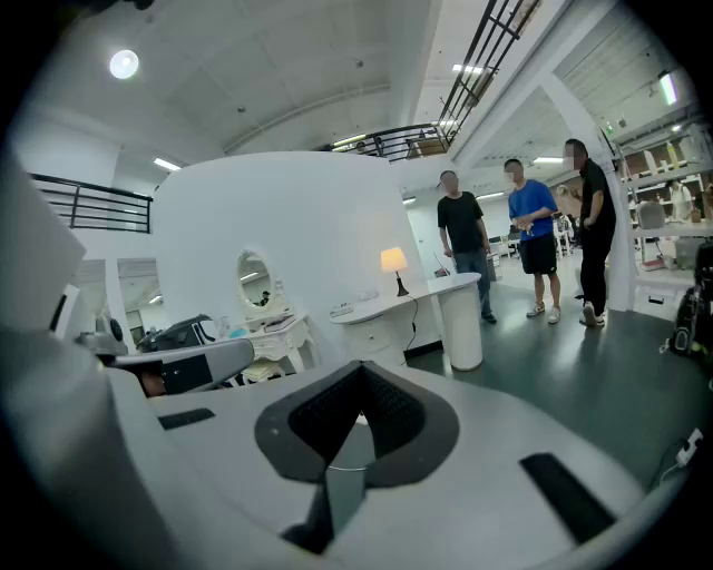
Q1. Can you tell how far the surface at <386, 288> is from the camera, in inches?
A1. Roughly 63 inches.

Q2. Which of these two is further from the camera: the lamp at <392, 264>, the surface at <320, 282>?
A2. The more distant is the surface at <320, 282>.

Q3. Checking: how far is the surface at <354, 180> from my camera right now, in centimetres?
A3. The surface at <354, 180> sits about 153 centimetres away.

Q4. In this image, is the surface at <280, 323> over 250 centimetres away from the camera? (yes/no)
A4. No

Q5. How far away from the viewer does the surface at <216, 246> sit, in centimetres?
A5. Its depth is about 169 centimetres.

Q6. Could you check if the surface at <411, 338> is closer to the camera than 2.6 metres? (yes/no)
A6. Yes

